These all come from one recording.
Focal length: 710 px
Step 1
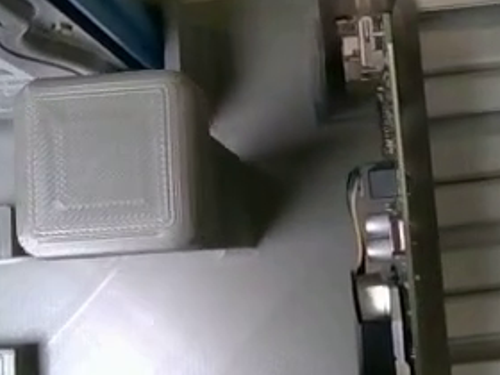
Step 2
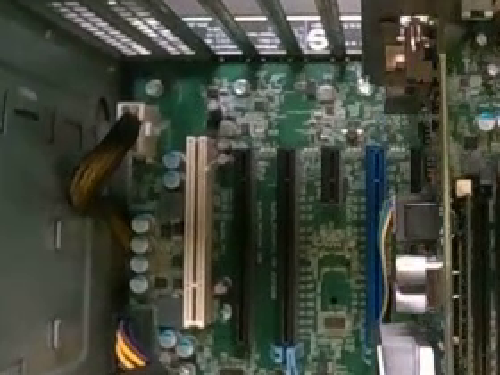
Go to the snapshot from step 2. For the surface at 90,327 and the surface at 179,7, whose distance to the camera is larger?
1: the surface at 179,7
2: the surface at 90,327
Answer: 2
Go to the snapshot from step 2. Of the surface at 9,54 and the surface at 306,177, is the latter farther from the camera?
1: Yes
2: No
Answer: 1
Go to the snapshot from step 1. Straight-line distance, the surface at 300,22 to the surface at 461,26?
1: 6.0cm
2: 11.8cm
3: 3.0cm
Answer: 1
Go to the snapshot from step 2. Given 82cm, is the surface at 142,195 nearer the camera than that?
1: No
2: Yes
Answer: 2
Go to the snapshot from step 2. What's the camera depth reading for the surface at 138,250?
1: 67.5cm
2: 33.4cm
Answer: 2
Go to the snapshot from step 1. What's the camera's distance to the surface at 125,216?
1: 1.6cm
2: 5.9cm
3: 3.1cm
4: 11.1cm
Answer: 4
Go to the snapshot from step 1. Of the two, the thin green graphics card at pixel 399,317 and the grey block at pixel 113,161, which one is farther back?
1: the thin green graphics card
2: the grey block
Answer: 1
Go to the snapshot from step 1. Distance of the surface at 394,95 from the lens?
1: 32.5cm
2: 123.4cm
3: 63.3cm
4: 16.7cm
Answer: 4
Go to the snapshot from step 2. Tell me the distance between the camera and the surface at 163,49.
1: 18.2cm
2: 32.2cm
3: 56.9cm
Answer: 2
